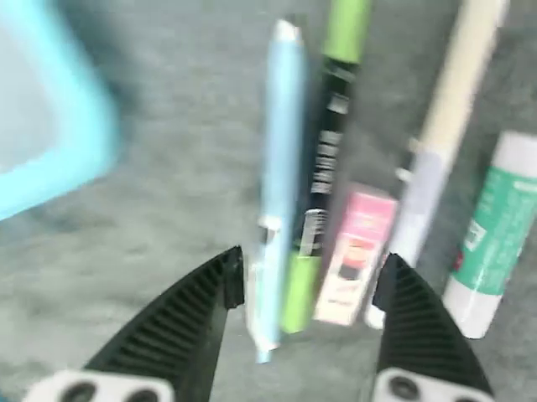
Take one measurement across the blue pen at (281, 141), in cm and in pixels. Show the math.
Actual size ≈ 14.9 cm
Edge pixels: (261, 362), (293, 21)
Apparent size = sqrt((293 - 261)^2 + (362 - 21)^2) = 342 px
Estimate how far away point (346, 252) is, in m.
0.149
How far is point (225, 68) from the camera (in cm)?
13.7
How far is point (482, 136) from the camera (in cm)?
14.2
